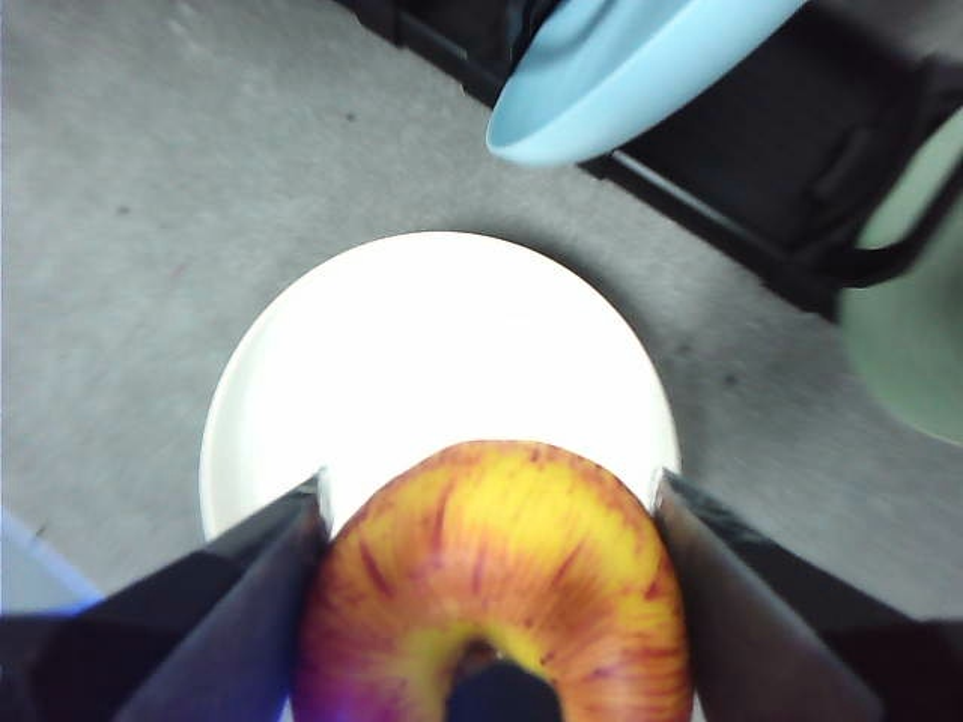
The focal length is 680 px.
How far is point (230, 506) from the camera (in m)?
0.30
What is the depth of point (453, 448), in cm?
11.2
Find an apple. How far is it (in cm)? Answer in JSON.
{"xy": [495, 578], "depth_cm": 9.3}
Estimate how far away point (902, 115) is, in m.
0.29
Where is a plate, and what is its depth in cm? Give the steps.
Position in the image: (438, 363)
Edges: (214, 395), (651, 364)
Apparent span = √((651 - 214)² + (395 - 364)²) = 438 px
Actual span ≈ 18.8 cm
Depth = focal length · actual span / apparent span = 680 · 18.8 / 438 = 29.2 cm
